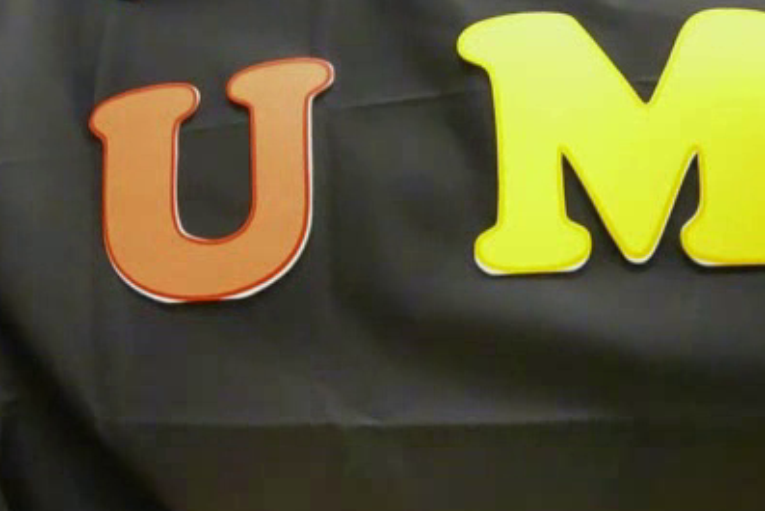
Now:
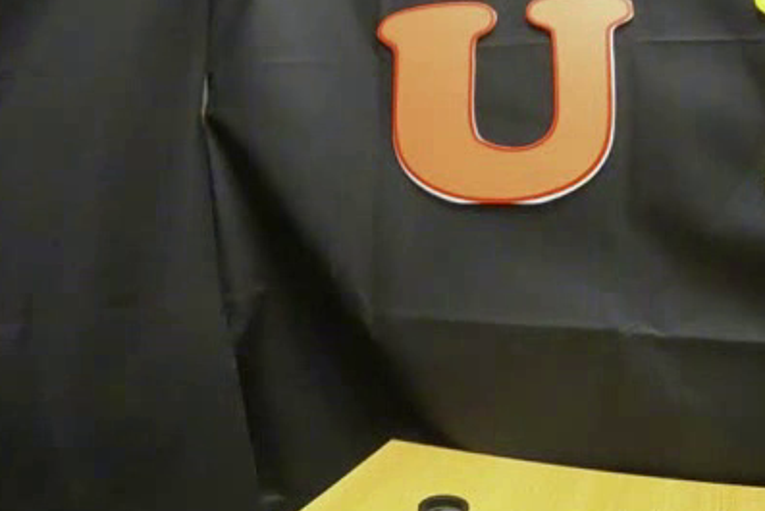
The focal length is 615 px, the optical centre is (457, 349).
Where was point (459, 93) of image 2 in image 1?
[163, 184]
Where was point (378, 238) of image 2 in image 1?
[101, 338]
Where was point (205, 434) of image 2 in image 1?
out of view
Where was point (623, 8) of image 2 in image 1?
[322, 74]
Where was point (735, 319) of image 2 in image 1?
[452, 400]
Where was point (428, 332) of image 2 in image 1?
[157, 432]
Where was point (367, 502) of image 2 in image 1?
out of view
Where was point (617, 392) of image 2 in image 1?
[344, 483]
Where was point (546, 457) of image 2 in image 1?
out of view
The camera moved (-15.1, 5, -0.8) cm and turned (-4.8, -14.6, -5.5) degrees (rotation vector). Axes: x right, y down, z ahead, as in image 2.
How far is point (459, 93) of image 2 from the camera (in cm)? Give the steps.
Match in image 1: (163, 184)
Lens distortion: too large to triangulate
Depth by eye: about 68.5 cm
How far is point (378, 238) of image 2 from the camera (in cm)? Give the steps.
Match in image 1: (101, 338)
Lens distortion: too large to triangulate
Depth by eye: about 75.8 cm
